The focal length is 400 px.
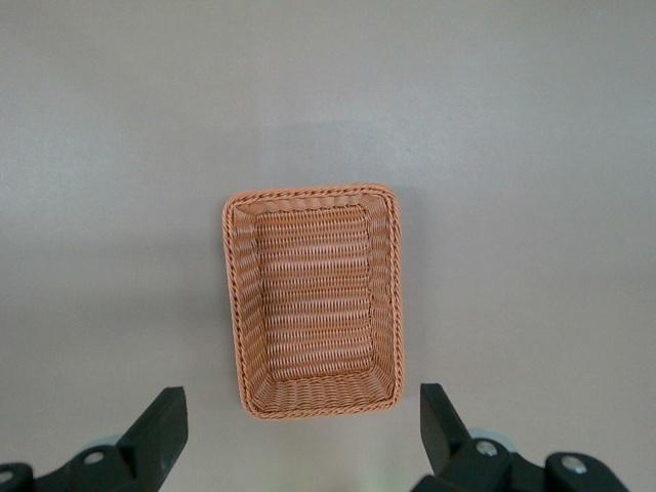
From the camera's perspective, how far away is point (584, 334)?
0.653m

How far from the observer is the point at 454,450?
0.112 metres

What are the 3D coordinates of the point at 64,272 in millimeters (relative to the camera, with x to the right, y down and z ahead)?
(-414, 38, 611)

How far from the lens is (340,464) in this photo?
2.225 feet

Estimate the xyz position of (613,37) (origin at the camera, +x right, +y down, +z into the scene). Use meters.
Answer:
(0.417, -0.310, 0.579)

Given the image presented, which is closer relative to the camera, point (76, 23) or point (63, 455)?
point (76, 23)

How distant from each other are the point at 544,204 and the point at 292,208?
39.2cm

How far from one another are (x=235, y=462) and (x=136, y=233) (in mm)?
417

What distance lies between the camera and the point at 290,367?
64.4 cm

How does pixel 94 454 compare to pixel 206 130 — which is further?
pixel 206 130

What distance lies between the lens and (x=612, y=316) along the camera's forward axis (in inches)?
25.56

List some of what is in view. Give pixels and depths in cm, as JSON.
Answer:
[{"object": "basket", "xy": [238, 298], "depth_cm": 56.6}]

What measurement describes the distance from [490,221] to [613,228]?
201mm

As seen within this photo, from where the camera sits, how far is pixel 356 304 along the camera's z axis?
629mm

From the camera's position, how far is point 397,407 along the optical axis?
66.4cm

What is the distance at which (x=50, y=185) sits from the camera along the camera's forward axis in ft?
1.934

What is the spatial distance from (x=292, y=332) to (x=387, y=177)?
285 millimetres

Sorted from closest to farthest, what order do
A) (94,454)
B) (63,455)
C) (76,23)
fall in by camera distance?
(94,454), (76,23), (63,455)
